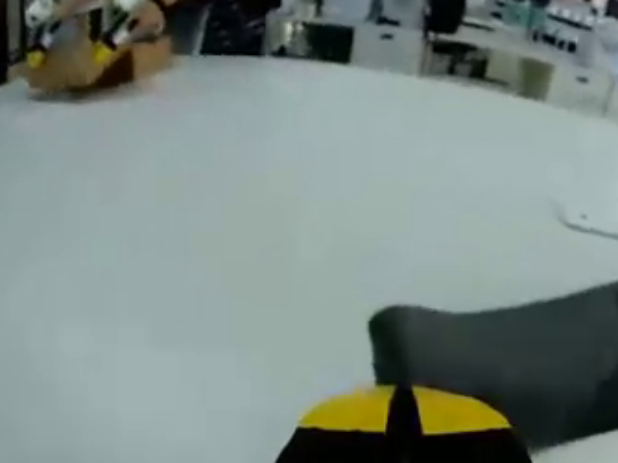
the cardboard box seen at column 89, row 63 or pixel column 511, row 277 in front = pixel column 511, row 277
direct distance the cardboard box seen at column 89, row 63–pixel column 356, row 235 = 0.77 metres
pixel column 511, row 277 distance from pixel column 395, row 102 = 0.49 metres
